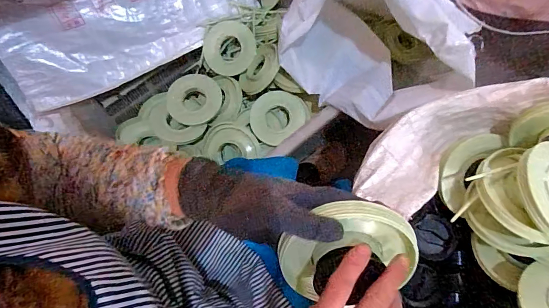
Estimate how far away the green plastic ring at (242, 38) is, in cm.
87.0
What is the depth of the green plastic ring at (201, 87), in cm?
82.9
